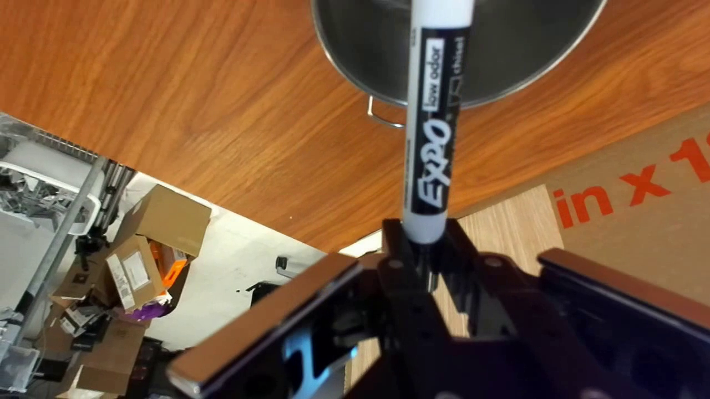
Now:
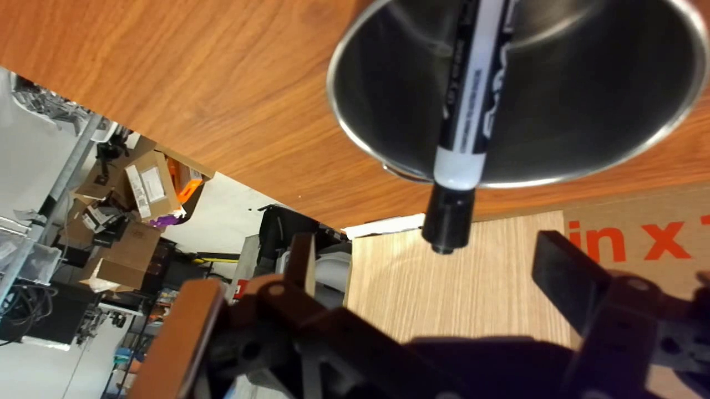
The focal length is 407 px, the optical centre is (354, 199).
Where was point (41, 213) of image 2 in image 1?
[17, 310]
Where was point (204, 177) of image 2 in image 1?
[189, 257]
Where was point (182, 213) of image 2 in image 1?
[167, 298]
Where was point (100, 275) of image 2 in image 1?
[80, 384]
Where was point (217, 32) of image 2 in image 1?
[202, 32]
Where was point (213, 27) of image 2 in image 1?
[199, 27]
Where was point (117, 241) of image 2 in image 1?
[98, 343]
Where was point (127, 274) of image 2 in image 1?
[111, 379]
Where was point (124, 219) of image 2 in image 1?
[105, 317]
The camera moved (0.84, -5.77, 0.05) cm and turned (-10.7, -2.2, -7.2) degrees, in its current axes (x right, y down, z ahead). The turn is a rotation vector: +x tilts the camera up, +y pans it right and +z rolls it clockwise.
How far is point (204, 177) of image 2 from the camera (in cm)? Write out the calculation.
In image 1: (189, 257)
Lens distortion: small
Without the rotation = (189, 257) rotated by (10.7, 2.2, 7.2) degrees = (206, 161)
Parallax in y = 161 - 177 = -16 px
Pixels from centre = 161 - 199 = -38 px
Depth = (focal length · move down - pixels from centre · move ahead) / parallax = (407 · (-5.77) - (-38) · 0.05) / (-16) = (-2348.39 - (-1.9)) / (-16) = -2346.49 / (-16) = 146.7 cm
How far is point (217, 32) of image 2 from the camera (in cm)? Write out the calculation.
In image 1: (202, 32)
Lens distortion: small
Without the rotation = (202, 32) rotated by (10.7, 2.2, 7.2) degrees = (233, -82)
Parallax in y = -82 - 32 = -114 px
Pixels from centre = -82 - 199 = -281 px
Depth = (focal length · move down - pixels from centre · move ahead) / parallax = (407 · (-5.77) - (-281) · 0.05) / (-114) = (-2348.39 - (-14.05)) / (-114) = -2334.34 / (-114) = 20.5 cm
